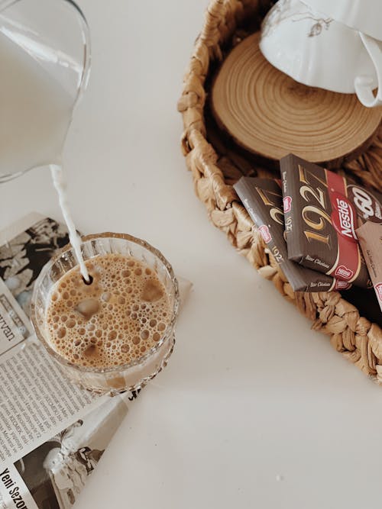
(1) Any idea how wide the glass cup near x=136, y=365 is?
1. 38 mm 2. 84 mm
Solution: 2
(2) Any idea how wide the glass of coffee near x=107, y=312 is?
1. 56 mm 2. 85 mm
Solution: 2
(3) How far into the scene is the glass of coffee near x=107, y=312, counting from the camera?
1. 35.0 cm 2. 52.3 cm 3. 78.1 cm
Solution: 2
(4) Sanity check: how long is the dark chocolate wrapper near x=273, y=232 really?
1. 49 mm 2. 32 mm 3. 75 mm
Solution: 3
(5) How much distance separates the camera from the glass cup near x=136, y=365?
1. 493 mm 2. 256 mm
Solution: 1
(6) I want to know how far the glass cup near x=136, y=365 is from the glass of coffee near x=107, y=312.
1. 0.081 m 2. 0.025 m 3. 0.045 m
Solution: 3
